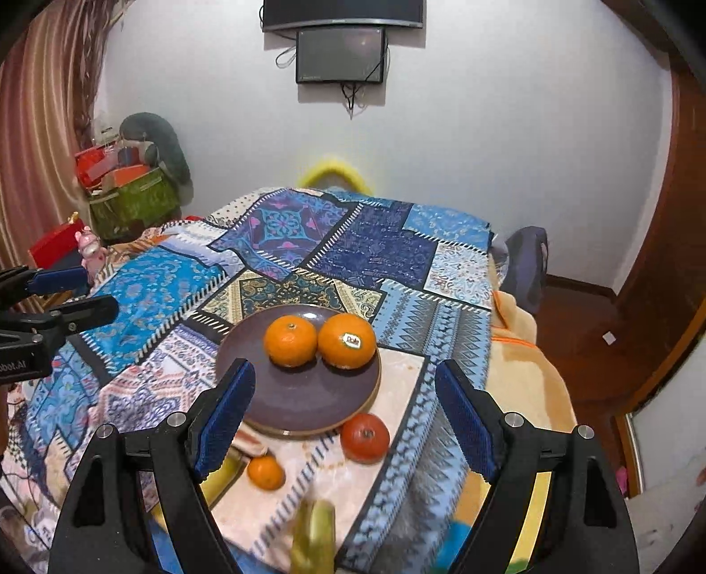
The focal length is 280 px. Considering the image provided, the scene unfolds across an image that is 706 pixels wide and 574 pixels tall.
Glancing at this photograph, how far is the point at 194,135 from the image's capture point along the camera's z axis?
1208 millimetres

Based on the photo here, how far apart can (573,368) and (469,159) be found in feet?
3.86

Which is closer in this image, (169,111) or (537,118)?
(537,118)

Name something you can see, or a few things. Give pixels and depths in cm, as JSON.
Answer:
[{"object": "red tomato", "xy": [364, 437], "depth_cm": 22.5}, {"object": "round dark plate", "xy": [302, 408], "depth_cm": 27.3}, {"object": "plain orange", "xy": [289, 340], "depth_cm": 29.7}, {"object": "stickered orange", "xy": [346, 340], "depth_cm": 29.0}]

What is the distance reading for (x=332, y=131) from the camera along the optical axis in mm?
1179

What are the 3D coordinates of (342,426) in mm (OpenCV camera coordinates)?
(-10, 138, 248)

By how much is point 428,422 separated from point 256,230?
1.480ft

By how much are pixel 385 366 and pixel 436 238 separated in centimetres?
32.0

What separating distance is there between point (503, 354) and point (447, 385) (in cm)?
30.0

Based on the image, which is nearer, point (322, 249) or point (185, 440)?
point (185, 440)

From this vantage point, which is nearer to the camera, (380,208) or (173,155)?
(380,208)

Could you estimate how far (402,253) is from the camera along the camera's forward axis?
519mm

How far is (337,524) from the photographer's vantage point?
0.18 m

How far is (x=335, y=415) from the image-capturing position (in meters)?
0.26

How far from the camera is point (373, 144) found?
119.6 centimetres

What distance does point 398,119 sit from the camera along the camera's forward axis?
1101mm

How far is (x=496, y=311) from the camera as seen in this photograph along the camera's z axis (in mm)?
440

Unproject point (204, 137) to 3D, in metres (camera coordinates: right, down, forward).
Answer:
(-0.820, -0.847, 1.220)
